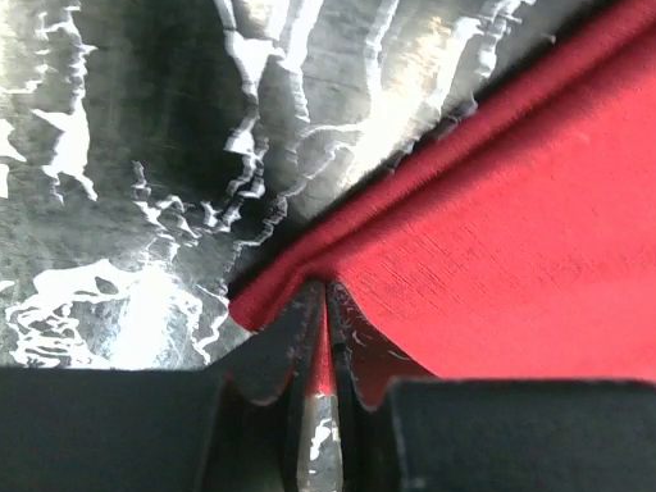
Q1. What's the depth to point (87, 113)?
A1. Depth: 100 mm.

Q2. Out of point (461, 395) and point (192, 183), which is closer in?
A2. Pretty sure it's point (461, 395).

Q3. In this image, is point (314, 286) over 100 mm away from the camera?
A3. Yes

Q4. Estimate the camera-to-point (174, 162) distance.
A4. Its depth is about 113 mm.

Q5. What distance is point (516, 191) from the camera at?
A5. 149 mm or so.

